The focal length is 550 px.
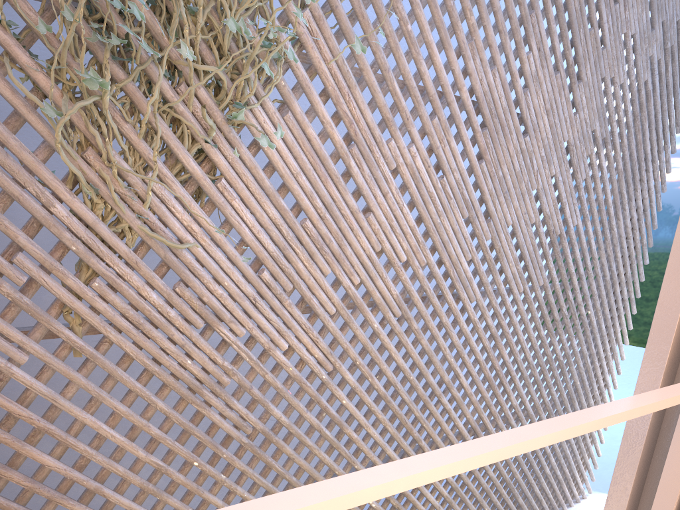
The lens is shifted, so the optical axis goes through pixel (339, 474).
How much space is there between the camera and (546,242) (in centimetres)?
286

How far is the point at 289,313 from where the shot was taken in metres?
1.94

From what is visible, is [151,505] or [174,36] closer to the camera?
[174,36]

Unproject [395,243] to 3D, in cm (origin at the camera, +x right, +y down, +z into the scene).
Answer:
(22, -91, 215)

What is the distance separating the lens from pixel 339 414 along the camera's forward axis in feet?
7.66

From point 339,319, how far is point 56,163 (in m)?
1.80

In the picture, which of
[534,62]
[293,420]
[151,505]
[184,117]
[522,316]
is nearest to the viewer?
[184,117]

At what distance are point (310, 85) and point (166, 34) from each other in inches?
18.5

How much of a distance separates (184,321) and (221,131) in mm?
546

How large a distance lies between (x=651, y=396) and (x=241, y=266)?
157 cm

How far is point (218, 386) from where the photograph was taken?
1.82 m

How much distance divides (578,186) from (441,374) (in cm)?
135

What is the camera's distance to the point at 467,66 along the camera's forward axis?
6.95 ft

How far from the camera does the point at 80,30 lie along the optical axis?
1.27 meters

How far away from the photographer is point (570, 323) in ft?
11.4

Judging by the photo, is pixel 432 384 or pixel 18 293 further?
pixel 432 384

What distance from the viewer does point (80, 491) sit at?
121 inches

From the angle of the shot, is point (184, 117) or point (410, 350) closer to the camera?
point (184, 117)

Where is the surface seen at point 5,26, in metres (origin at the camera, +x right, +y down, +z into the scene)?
(-0.72, -0.97, 1.18)

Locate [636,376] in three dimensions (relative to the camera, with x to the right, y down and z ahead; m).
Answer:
(4.60, -1.52, 8.47)

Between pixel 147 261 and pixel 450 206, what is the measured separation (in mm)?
1571

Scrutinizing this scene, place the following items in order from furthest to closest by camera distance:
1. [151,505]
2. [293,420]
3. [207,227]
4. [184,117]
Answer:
[293,420] → [151,505] → [207,227] → [184,117]

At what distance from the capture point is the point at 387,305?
7.43ft
